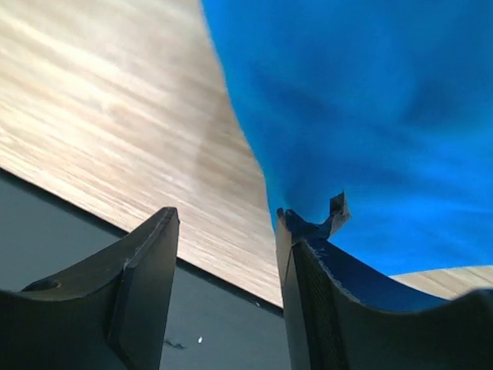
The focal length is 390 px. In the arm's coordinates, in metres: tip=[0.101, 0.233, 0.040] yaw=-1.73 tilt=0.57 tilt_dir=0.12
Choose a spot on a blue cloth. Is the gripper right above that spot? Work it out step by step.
Blue cloth: pixel (386, 59)
Where the gripper would land: (238, 193)
Offset right in the picture ≈ 0.053 m
Offset up in the picture ≈ 0.059 m
Picture right, in the arm's axes = (cos(yaw), sin(yaw)) = (cos(-1.73), sin(-1.73)) = (-0.159, -0.987)
Picture up, in the arm's axes = (-sin(yaw), cos(yaw)) = (0.987, -0.159)
Move = offset right × picture right + offset up × picture up = 0.053 × (-0.159, -0.987) + 0.059 × (0.987, -0.159) = (0.050, -0.062) m
Goal = tip + move = (0.101, 0.233) + (0.050, -0.062) = (0.151, 0.171) m
Length of the move = √(0.050² + (-0.062)²) = 0.080 m
Lined up (within 0.02 m)? 0.080 ≥ 0.02, so no
